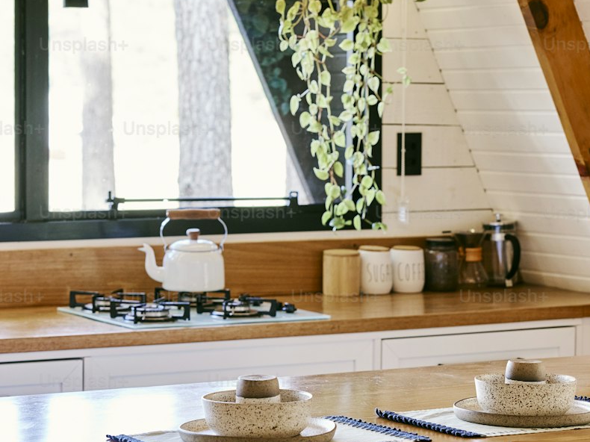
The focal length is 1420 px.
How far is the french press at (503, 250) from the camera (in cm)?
527.3
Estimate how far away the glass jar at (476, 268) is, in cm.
531.6
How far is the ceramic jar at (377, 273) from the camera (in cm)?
507.8
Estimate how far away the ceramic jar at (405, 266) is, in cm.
513.7
